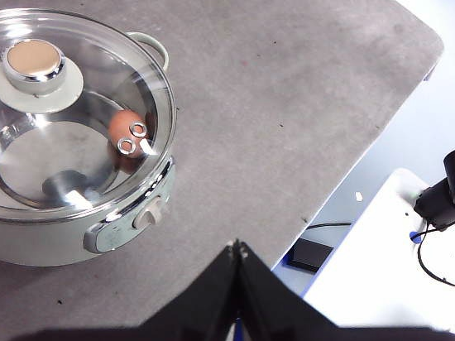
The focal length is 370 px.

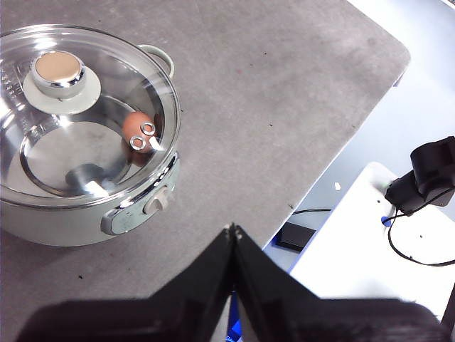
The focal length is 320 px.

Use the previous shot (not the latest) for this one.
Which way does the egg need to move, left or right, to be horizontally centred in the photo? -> right
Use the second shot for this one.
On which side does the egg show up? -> left
